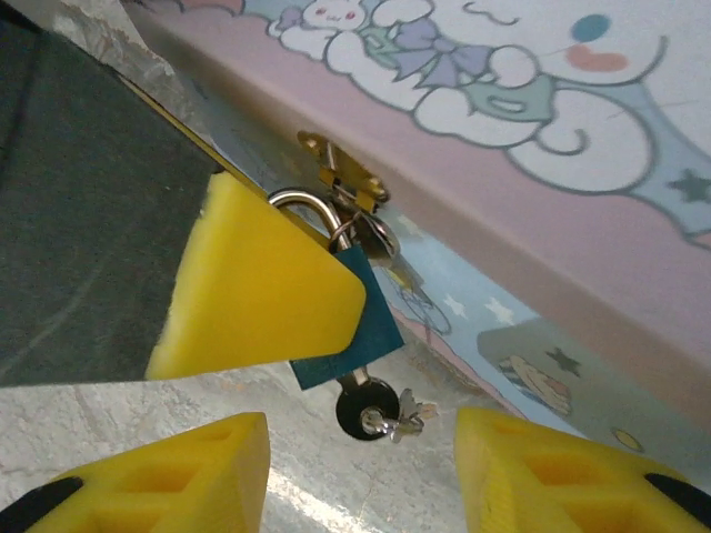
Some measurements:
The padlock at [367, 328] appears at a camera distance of 9.5 cm.
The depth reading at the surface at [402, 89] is 8.0 cm.
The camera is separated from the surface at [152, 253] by 6.6 cm.
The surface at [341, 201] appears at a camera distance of 9.8 cm.
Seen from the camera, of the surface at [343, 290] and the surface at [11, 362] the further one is the surface at [343, 290].
